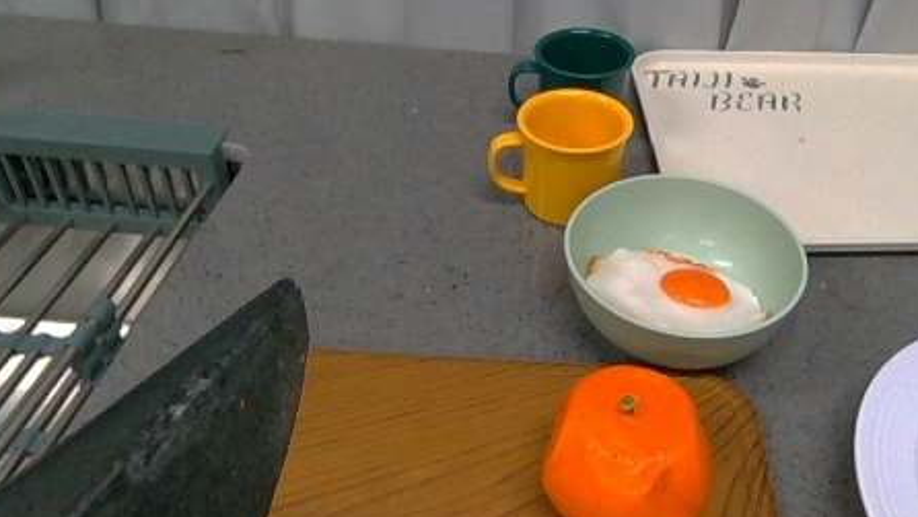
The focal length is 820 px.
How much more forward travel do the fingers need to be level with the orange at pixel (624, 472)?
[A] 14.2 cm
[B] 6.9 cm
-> [A] 14.2 cm
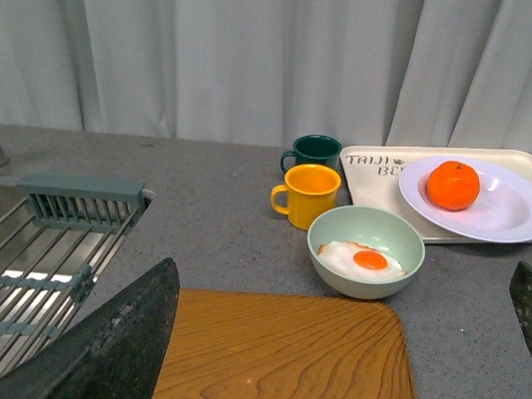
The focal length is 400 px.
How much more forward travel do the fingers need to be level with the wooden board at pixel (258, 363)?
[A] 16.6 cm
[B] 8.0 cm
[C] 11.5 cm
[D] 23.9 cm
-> [A] 16.6 cm
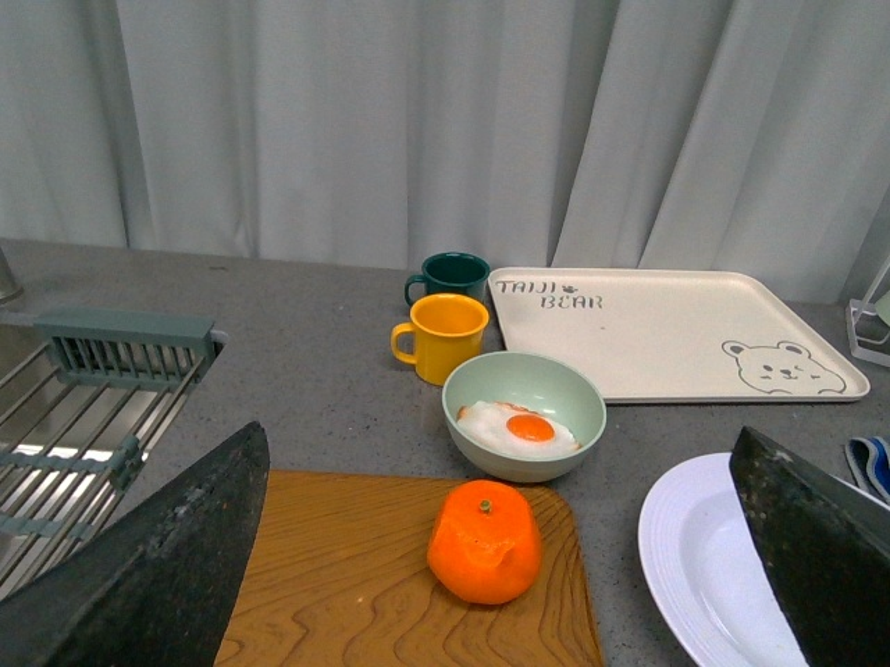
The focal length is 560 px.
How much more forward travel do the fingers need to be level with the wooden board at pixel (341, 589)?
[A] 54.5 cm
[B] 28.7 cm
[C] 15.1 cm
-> [C] 15.1 cm
